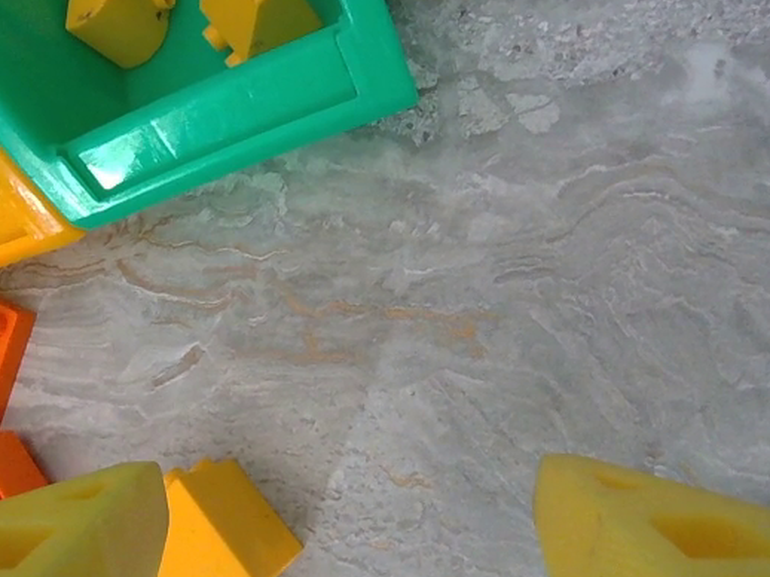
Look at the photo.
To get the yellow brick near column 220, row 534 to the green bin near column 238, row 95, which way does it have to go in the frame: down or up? up
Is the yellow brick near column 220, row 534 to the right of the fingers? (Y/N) N.
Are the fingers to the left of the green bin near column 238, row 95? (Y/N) N.
